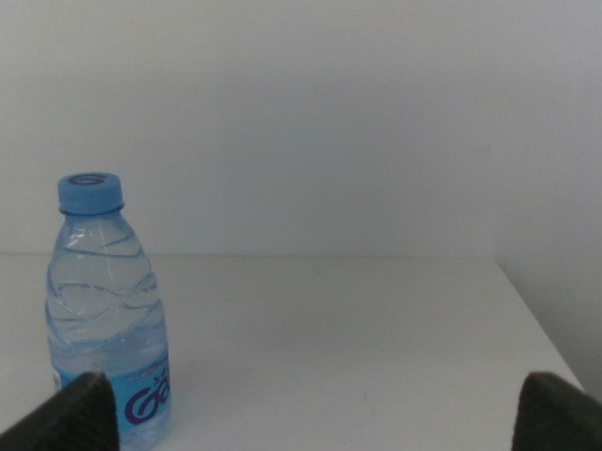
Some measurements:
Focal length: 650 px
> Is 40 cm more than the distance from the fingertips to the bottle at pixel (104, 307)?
Yes
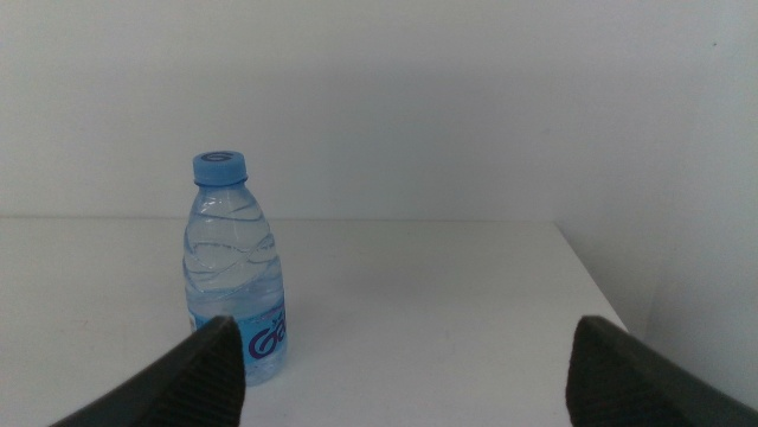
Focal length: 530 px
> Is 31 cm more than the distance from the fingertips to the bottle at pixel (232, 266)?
Yes
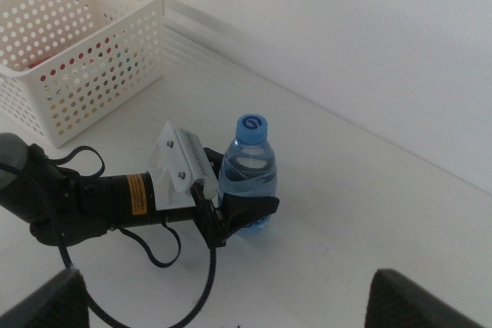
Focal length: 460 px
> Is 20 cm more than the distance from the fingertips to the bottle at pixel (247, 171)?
No
